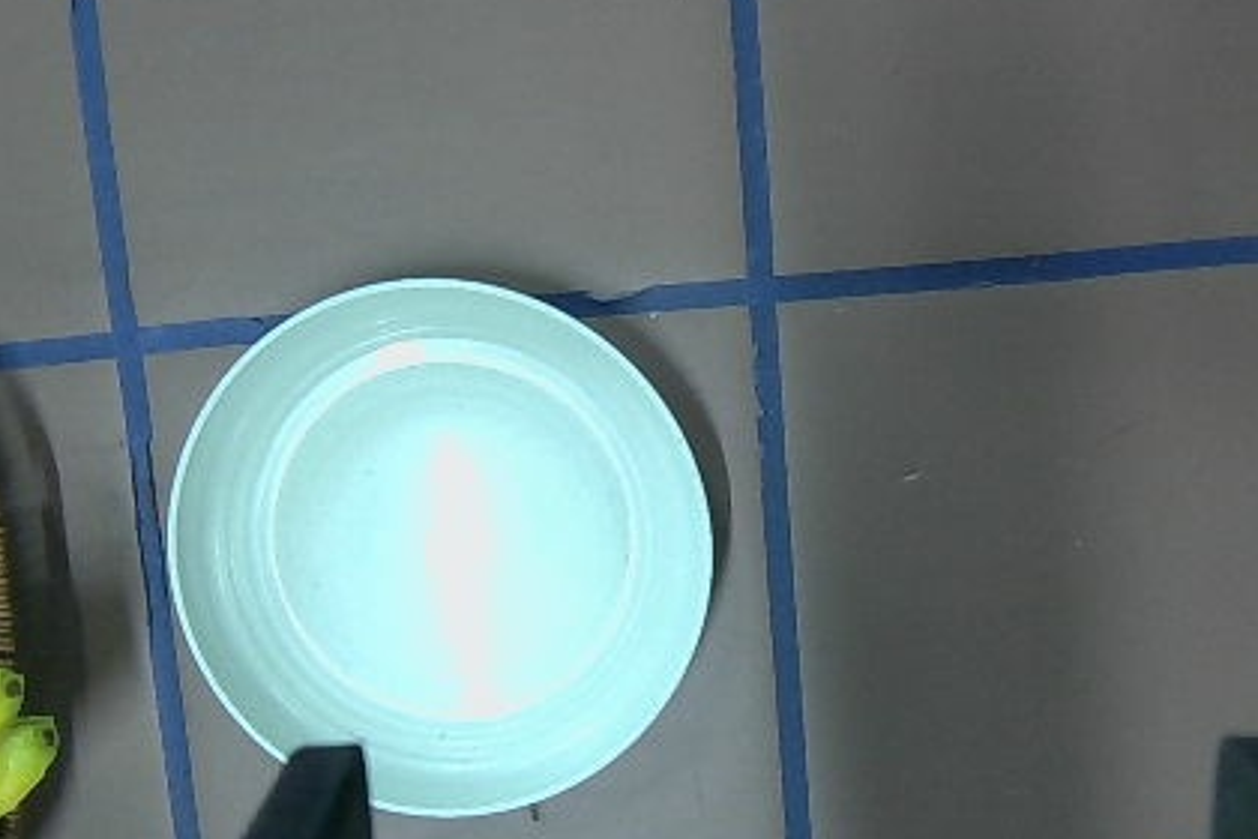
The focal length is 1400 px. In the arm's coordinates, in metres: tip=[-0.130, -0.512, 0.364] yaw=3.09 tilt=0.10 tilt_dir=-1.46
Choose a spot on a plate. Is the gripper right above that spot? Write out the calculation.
Plate: at (441, 522)
Spot straight below the gripper: (760, 431)
Offset right in the image ≈ -0.118 m
Offset up in the image ≈ -0.032 m
Image right, in the arm's axes = (cos(yaw), sin(yaw)) = (cos(3.09), sin(3.09)) = (-0.999, 0.052)
Image up, in the arm's axes = (-sin(yaw), cos(yaw)) = (-0.052, -0.999)
Move = offset right · image right + offset up · image up = -0.118 · (-0.999, 0.052) + (-0.032) · (-0.052, -0.999) = (0.120, 0.026) m
Target = tip + move = (-0.130, -0.512) + (0.120, 0.026) = (-0.010, -0.486) m
Length of the move = √(0.120² + 0.026²) = 0.123 m
Lined up (within 0.02 m)? 0.123 ≥ 0.02, so no
